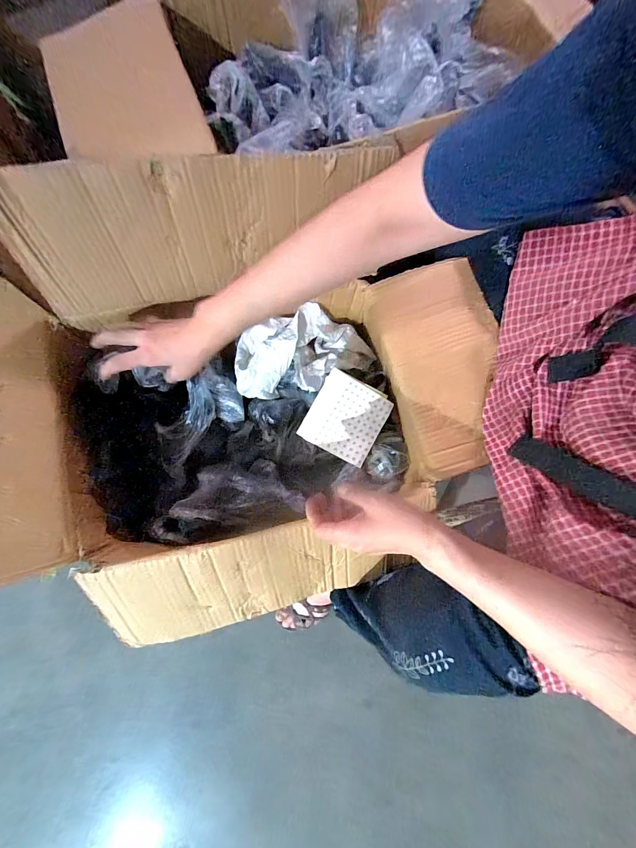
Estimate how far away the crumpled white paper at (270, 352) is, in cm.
59.2
